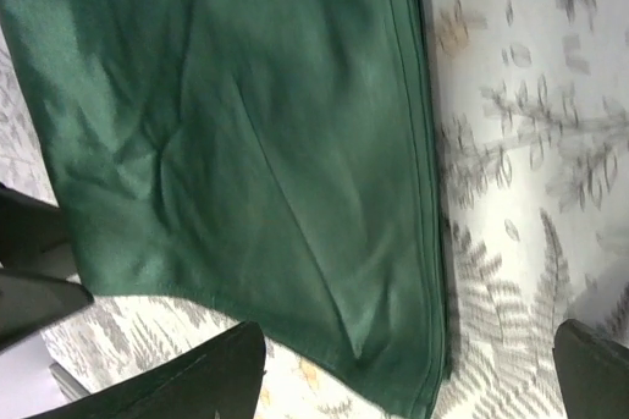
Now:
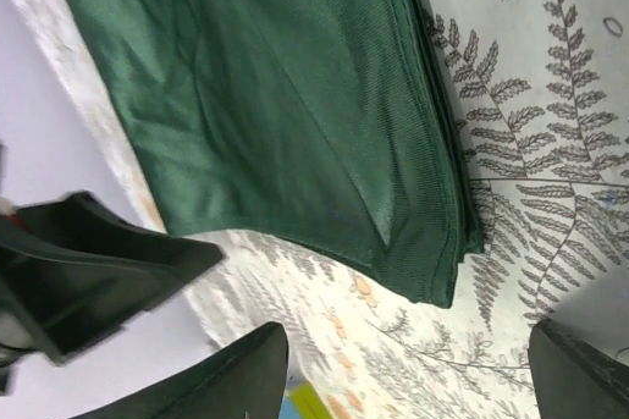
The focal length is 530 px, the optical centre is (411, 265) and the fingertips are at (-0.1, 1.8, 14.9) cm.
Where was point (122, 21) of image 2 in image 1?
[80, 85]
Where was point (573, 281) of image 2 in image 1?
[523, 417]
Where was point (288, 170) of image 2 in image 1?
[257, 268]
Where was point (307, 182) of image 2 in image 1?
[276, 283]
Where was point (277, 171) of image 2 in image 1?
[243, 266]
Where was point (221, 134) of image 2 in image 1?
[177, 213]
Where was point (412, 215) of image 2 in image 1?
[392, 341]
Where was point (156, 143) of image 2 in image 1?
[91, 204]
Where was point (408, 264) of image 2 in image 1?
[390, 386]
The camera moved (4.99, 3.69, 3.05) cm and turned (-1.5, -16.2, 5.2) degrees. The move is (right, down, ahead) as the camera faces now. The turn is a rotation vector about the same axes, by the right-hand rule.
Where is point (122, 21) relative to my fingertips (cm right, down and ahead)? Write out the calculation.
Same point in image 1: (80, 85)
Lens distortion: small
With the camera's turn undone = (80, 85) rotated by (1.5, 16.2, -5.2) degrees = (246, 113)
Shift in x = 246 - 122 = 124 px
Pixels from centre = 246 - 411 = -165 px
Depth = (focal length * move right - pixels from centre * move ahead) / shift = (530 * 4.99 - (-165) * 3.05) / 124 = (2644.7 - (-503.25)) / 124 = 3147.95 / 124 = 25.4 cm
Right of the camera ≈ -14.1 cm
Down from the camera ≈ -11.8 cm
Offset = (right, down, depth) - fingertips = (-14.1, -11.8, 25.4) - (-0.1, 1.8, 14.9) = (-14.0, -13.6, 10.5) cm
Is that point where the fingertips would close? no
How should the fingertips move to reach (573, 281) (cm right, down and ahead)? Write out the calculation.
Same point in image 1: (523, 417)
Lens distortion: small
With the camera's turn undone = (523, 417) rotated by (1.5, 16.2, -5.2) degrees = (708, 399)
Shift in x = 708 - 573 = 135 px
Pixels from centre = 708 - 411 = 297 px
Depth = (focal length * move right - pixels from centre * move ahead) / shift = (530 * 4.99 - 297 * 3.05) / 135 = (2644.7 - 905.85) / 135 = 1738.85 / 135 = 12.9 cm
Right of the camera = (x - centre x) * depth / focal length = (573 - 411) * 12.9 / 530 = 3.9 cm
Down from the camera = (y - centre y) * depth / focal length = (281 - 265) * 12.9 / 530 = 0.4 cm
Offset = (right, down, depth) - fingertips = (3.9, 0.4, 12.9) - (-0.1, 1.8, 14.9) = (4.0, -1.4, -2.0) cm
Is that point where the fingertips would close? no
